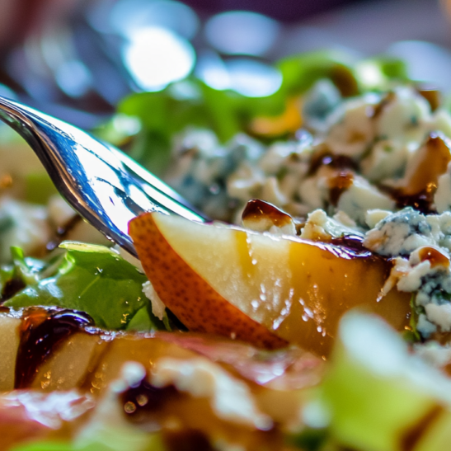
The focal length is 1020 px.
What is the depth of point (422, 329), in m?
0.193
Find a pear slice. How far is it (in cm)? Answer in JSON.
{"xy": [261, 281], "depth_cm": 19.6}
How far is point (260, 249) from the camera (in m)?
0.198
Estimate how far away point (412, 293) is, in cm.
19.7
